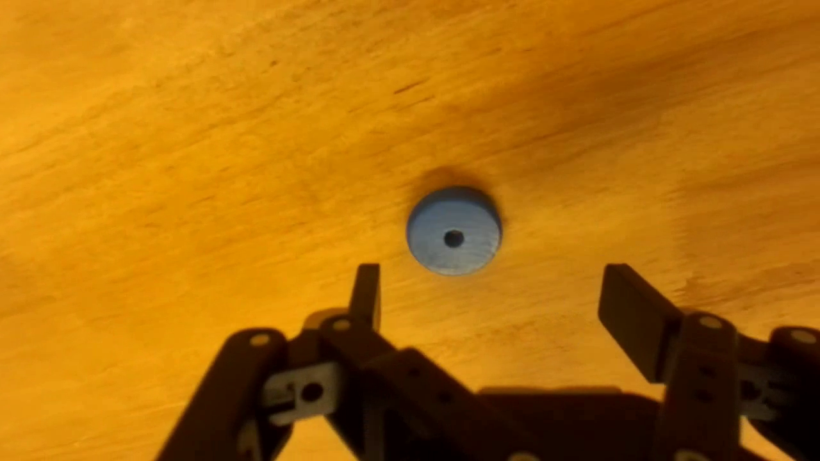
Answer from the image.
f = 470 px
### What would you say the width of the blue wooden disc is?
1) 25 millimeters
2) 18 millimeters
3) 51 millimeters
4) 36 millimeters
4

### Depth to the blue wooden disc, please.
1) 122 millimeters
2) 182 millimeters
2

